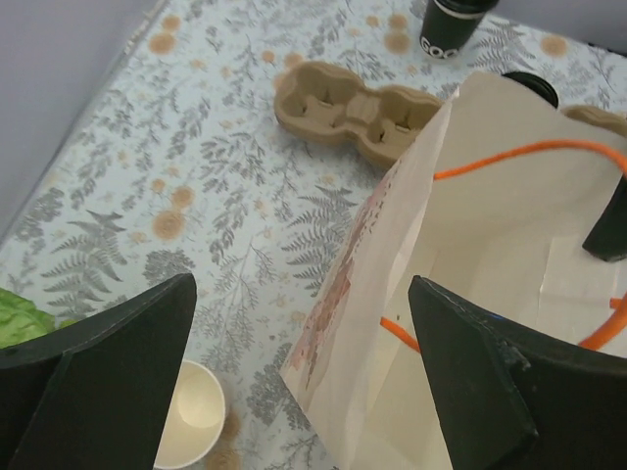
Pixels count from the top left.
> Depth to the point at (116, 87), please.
55.2 cm
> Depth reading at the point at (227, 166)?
51.6 cm
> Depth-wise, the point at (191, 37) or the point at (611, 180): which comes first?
The point at (611, 180)
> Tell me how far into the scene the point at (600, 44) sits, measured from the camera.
60.0 cm
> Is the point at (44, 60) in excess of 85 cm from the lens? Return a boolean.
False
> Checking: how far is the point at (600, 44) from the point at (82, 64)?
77.9 cm
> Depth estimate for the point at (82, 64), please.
52.6 cm
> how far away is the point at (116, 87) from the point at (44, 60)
9.5 cm
